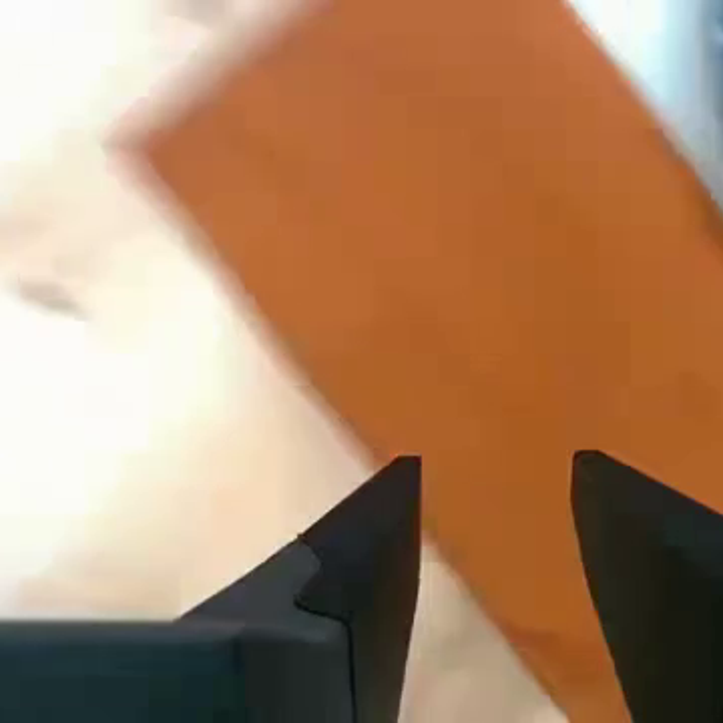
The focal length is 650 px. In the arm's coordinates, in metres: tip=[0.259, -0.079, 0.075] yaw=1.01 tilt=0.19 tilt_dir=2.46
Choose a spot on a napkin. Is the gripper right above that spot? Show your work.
Napkin: pixel (499, 302)
Going straight down, the gripper lands at: (473, 391)
Error right in the image ≈ 0.007 m
Error up in the image ≈ 0.026 m
Image right, in the arm's axes = (cos(yaw), sin(yaw)) = (cos(1.01), sin(1.01)) = (0.532, 0.847)
Image up, in the arm's axes = (-sin(yaw), cos(yaw)) = (-0.847, 0.532)
Move = error right × image right + error up × image up = 0.007 × (0.532, 0.847) + 0.026 × (-0.847, 0.532) = (-0.018, 0.020) m
New position = tip + move = (0.259, -0.079) + (-0.018, 0.020) = (0.241, -0.059) m
Length of the move = √((-0.018)² + 0.020²) = 0.027 m
Lined up (within 0.02 m)? 0.027 ≥ 0.02, so no
